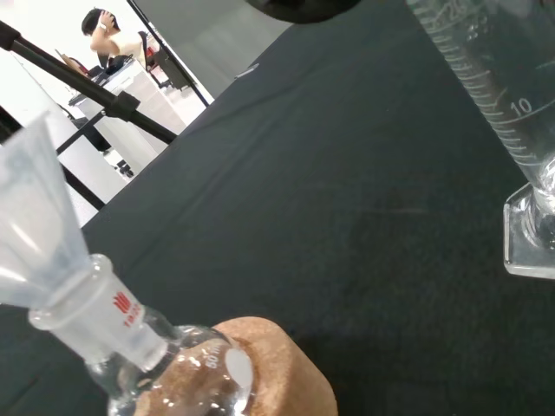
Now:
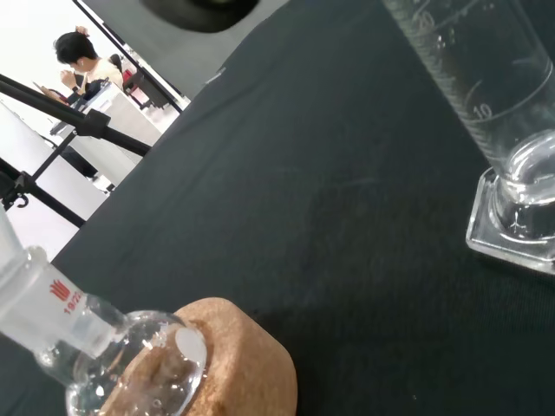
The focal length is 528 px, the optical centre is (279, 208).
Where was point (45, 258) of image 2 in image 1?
[109, 268]
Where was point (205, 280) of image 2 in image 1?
[235, 287]
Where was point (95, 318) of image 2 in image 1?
[150, 331]
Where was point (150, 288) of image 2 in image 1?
[176, 285]
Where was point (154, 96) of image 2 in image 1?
[175, 77]
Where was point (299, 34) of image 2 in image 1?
[341, 40]
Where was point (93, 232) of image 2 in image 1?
[113, 218]
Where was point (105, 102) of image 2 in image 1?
[127, 79]
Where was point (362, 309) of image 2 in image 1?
[411, 349]
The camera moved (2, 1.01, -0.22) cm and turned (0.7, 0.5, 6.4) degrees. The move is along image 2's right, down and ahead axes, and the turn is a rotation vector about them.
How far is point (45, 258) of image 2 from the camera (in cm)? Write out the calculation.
Same point in image 1: (109, 268)
Lens distortion: small
Corrected for the turn = (109, 268) rotated by (-0.7, -0.5, -6.4) degrees = (112, 294)
Disparity in x = 112 - 45 = 67 px
Pixels from centre = 112 - 279 = -167 px
Depth = (focal length * move right - pixels from centre * move ahead) / disparity = (528 * 2 - (-167) * (-0.22)) / 67 = (1056 - 36.74) / 67 = 1019.26 / 67 = 15.2 cm
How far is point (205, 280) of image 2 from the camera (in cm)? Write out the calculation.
Same point in image 1: (235, 287)
Lens distortion: small
Corrected for the turn = (235, 287) rotated by (-0.7, -0.5, -6.4) degrees = (240, 298)
Disparity in x = 240 - 205 = 35 px
Pixels from centre = 240 - 279 = -39 px
Depth = (focal length * move right - pixels from centre * move ahead) / disparity = (528 * 2 - (-39) * (-0.22)) / 35 = (1056 - 8.58) / 35 = 1047.42 / 35 = 29.9 cm
